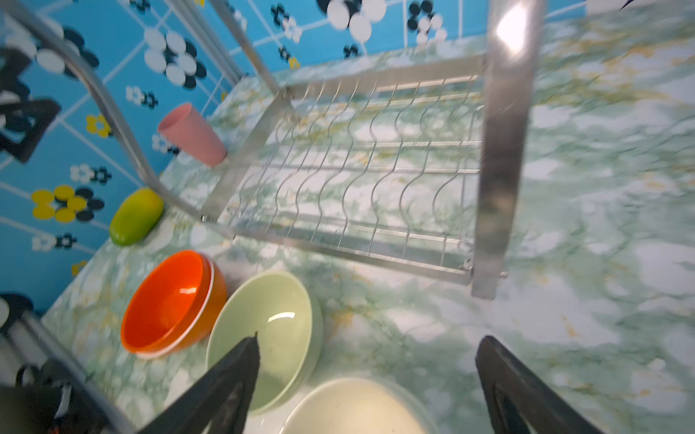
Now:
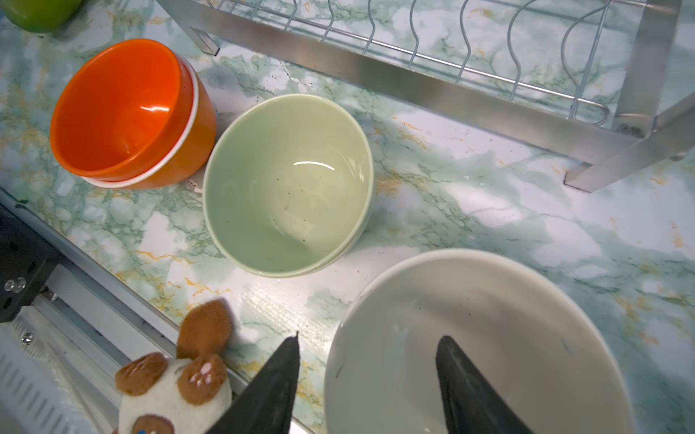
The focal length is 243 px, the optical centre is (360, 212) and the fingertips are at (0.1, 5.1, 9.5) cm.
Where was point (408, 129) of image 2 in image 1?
[357, 270]
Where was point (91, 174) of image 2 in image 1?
[140, 349]
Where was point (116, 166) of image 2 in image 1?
[156, 341]
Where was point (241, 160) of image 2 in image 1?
[235, 323]
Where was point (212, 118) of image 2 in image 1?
[224, 288]
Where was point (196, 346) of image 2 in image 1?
out of view
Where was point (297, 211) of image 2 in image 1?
[268, 355]
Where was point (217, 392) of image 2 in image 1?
out of view
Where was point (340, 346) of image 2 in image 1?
out of view
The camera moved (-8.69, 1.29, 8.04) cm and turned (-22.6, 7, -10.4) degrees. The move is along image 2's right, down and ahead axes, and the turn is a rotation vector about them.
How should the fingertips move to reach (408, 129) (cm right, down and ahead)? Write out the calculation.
In image 1: (357, 270)
Lens distortion: small
Corrected for the turn = (357, 270) rotated by (22.6, -7, 10.4) degrees = (325, 169)
Shift in x = 325 − 408 = -83 px
Pixels from centre = 325 − 360 = -35 px
Depth = (focal length × move right − pixels from centre × move ahead) / shift = (243 × (-8.69) − (-35) × 8.04) / (-83) = (-2111.67 − (-281.4)) / (-83) = -1830.27 / (-83) = 22.1 cm
Right of the camera ≈ 4.3 cm
Down from the camera ≈ -7.1 cm
From the fingertips = (right, down, depth) − fingertips = (4.3, -7.1, 22.1) − (0.1, 5.1, 9.5) = (4.2, -12.2, 12.6) cm
Between the fingers? no
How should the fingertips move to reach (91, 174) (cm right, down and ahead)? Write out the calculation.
In image 1: (140, 349)
Lens distortion: small, but non-square pixels can throw off triangulation
Depth ≈ 17.1 cm
Right of the camera ≈ -19.0 cm
Down from the camera ≈ -2.5 cm
From the fingertips = (right, down, depth) − fingertips = (-19.0, -2.5, 17.1) − (0.1, 5.1, 9.5) = (-19.1, -7.6, 7.6) cm
Between the fingers? no
